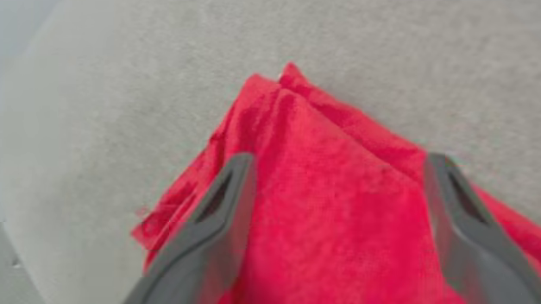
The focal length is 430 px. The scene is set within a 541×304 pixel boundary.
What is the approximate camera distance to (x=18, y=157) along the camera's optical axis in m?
0.426

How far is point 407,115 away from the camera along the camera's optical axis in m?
0.212

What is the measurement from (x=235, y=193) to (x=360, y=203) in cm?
10.1

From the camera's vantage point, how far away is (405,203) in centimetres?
17.7

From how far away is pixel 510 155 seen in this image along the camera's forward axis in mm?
176

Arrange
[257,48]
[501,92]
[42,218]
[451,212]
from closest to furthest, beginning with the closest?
[451,212] < [501,92] < [257,48] < [42,218]

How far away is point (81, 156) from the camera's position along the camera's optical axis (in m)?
0.365

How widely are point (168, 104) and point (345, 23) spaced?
14.3 centimetres

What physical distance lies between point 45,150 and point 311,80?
10.55 inches

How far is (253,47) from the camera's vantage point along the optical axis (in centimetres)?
29.8

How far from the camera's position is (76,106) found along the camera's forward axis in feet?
1.316

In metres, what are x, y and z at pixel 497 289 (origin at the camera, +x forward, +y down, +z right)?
(0.068, 0.024, 0.038)

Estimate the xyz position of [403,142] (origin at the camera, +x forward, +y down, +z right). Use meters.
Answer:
(0.199, -0.005, 0.064)

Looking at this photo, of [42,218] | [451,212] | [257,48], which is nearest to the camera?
[451,212]

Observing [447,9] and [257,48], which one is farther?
[257,48]

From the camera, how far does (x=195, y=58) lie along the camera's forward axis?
328mm

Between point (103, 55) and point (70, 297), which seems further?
point (103, 55)

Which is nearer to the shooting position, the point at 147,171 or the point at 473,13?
the point at 473,13

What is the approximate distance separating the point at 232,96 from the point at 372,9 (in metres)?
0.106

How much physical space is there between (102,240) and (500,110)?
0.270 meters

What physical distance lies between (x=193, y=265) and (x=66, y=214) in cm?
30.7

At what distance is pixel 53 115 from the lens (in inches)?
16.49

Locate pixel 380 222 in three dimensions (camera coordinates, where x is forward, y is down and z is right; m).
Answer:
(0.180, 0.030, 0.047)
